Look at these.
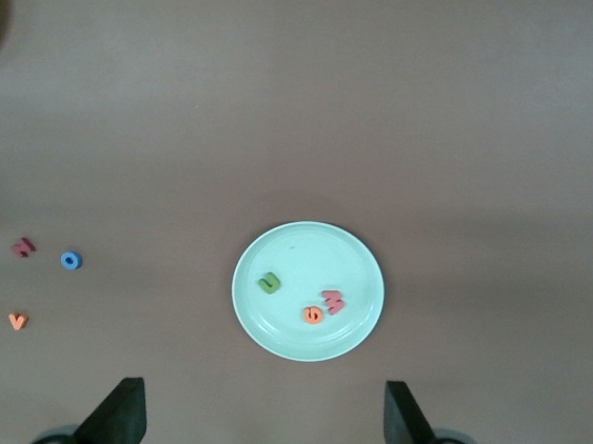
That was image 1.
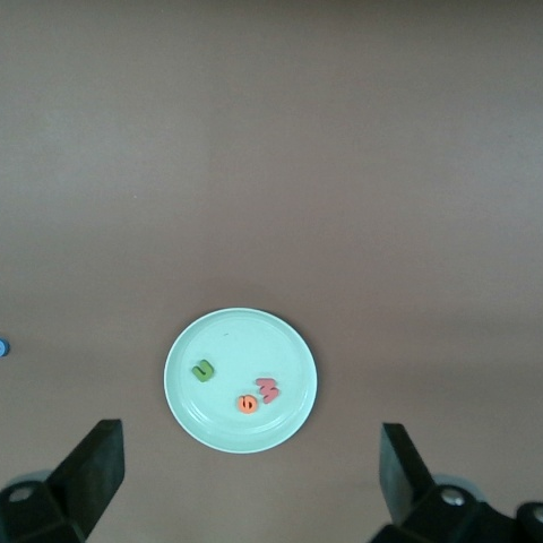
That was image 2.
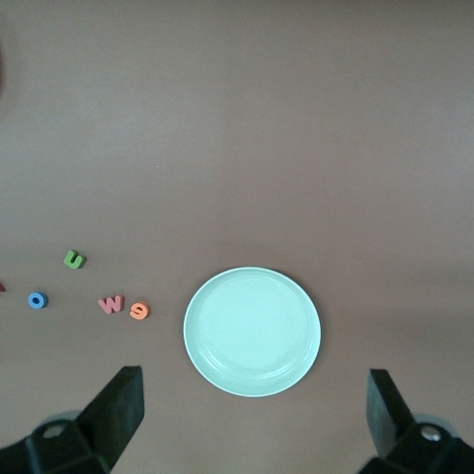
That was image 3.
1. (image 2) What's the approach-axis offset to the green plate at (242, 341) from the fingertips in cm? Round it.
Something like 41 cm.
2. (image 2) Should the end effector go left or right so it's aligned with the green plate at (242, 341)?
Left, no doubt.
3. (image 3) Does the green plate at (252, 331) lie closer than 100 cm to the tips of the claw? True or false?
true
